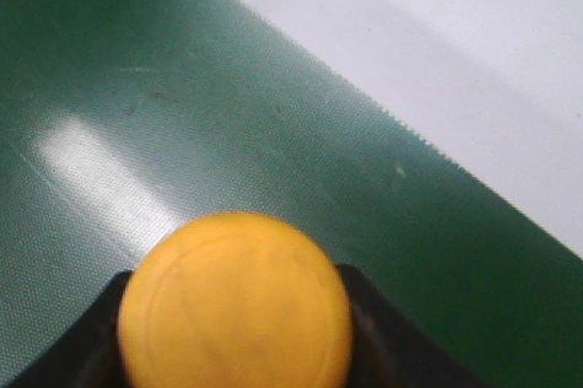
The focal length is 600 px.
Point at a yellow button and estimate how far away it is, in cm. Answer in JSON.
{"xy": [237, 332], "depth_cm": 9.0}
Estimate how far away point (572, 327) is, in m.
0.161
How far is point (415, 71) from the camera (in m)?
0.265
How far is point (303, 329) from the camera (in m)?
0.091
